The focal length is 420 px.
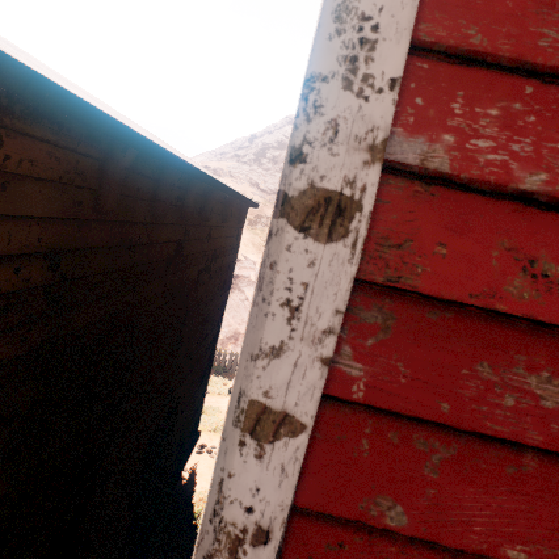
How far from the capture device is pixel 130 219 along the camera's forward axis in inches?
142

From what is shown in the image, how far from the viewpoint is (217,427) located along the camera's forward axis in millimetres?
13862

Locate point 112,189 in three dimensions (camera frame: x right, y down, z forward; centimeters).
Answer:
(-120, -66, 296)

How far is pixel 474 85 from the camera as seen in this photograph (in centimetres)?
71

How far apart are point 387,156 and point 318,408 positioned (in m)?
0.47

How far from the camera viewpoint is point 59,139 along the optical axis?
7.65 ft

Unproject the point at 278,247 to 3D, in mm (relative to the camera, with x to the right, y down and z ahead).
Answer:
(-1, -60, 737)

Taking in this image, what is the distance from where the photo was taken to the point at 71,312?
307cm

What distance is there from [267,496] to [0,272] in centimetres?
205

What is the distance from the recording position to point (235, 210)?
8879mm

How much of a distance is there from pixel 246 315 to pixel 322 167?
21.4 m

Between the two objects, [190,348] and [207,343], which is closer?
[190,348]

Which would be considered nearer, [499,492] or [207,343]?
[499,492]

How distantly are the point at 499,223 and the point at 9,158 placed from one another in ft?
7.17

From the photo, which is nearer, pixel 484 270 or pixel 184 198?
pixel 484 270

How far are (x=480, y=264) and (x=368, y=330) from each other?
0.23 metres

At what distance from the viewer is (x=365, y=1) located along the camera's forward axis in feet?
2.20

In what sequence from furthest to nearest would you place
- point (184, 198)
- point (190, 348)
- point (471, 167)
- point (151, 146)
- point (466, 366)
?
point (190, 348) > point (184, 198) > point (151, 146) > point (466, 366) > point (471, 167)

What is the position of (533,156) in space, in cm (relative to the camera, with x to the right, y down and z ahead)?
(44, -21, 71)

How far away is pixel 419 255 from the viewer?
2.44ft

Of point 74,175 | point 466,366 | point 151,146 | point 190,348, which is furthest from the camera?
point 190,348

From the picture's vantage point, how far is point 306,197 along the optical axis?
0.72m

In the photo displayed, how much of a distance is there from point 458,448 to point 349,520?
0.23 m
